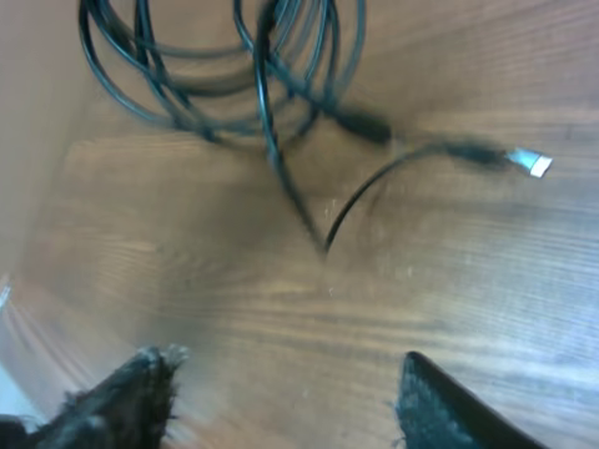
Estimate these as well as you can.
The spot at pixel (x=355, y=240) lies at roughly 342mm from the camera.
The distance between the camera and the spot at pixel (x=524, y=278) comes out to 258mm.
From the spot at pixel (x=484, y=248) to the spot at pixel (x=587, y=314) it is 69mm.
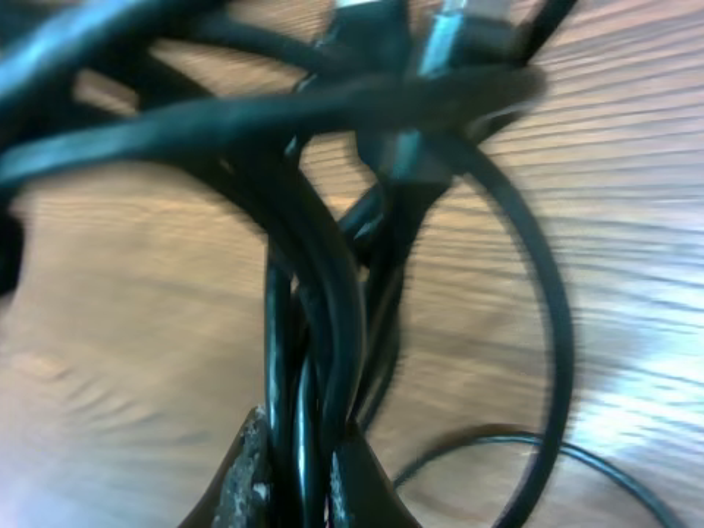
The spot at pixel (x=118, y=316) lies at roughly 379mm from the camera.
The distance between the camera and the spot at pixel (x=577, y=232) comes out to 226mm.
From the spot at pixel (x=206, y=392) to the spot at pixel (x=430, y=402) it is 153mm.
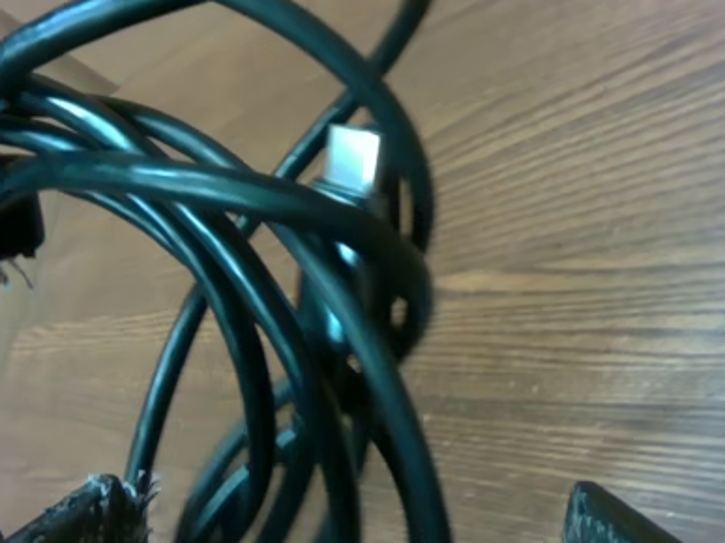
The spot at pixel (x=619, y=206) lies at roughly 306mm from the camera.
The distance between the camera and the spot at pixel (x=334, y=272) comes out to 99mm.
From the spot at pixel (x=564, y=169) to the spot at pixel (x=88, y=75) it is 807mm.
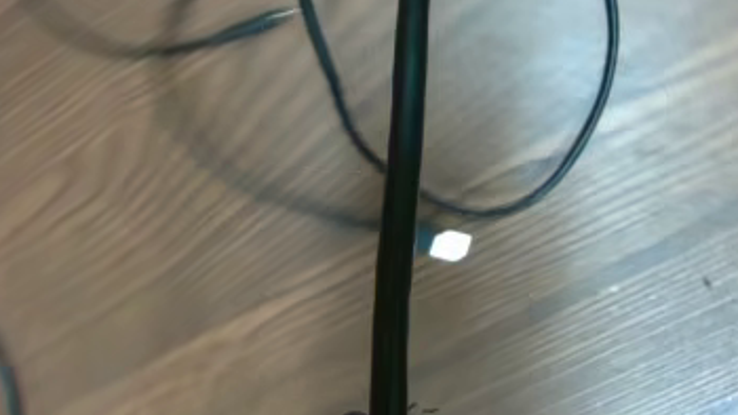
The spot at pixel (x=523, y=403) lies at roughly 360mm from the camera.
The distance between the camera and the spot at pixel (x=606, y=340) comes out to 347mm.
From the spot at pixel (x=606, y=340) to the spot at pixel (x=523, y=403) it is 55mm.
